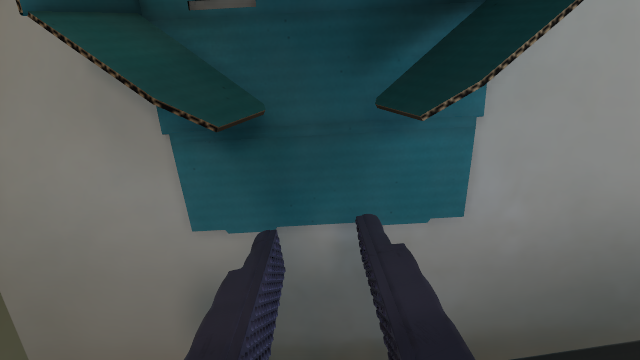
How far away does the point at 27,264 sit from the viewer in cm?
27.2

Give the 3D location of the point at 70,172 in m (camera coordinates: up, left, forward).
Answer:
(0.005, 0.159, 0.248)

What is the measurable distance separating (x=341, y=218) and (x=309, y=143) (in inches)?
2.18

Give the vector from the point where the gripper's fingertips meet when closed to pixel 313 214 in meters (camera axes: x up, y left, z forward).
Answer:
(0.011, 0.004, 0.052)

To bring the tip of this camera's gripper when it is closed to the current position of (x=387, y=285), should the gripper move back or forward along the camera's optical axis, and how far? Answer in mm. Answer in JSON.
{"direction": "back", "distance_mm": 78}

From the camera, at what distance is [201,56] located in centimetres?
22.2

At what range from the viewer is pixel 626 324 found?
0.977ft

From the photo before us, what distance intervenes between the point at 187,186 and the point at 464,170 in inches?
6.98

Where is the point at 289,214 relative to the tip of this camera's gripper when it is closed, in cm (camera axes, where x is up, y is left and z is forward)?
(1.1, 2.0, 5.2)

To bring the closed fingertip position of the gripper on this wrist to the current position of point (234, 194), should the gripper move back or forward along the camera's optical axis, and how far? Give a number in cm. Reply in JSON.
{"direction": "forward", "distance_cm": 4.6}

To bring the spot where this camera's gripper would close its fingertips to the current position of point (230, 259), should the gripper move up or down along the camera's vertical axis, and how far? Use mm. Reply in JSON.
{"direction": "down", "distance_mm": 22}

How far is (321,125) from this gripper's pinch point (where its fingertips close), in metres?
0.074

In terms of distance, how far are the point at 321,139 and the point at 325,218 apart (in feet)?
0.177

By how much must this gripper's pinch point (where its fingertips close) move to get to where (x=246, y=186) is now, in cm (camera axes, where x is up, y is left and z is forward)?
(2.9, 4.7, 4.4)

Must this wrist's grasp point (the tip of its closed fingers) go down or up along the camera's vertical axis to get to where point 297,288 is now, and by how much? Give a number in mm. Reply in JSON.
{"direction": "down", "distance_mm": 45}

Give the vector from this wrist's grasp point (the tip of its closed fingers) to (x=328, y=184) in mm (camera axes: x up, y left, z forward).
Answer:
(31, -6, 45)

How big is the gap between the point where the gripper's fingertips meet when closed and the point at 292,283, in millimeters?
88

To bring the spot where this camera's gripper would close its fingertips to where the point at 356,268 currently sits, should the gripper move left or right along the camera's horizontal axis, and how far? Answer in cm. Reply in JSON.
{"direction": "right", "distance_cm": 2.6}

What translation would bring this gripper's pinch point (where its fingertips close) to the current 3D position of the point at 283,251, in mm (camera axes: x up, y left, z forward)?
(-16, 25, 65)

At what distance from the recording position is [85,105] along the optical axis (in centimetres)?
23.4
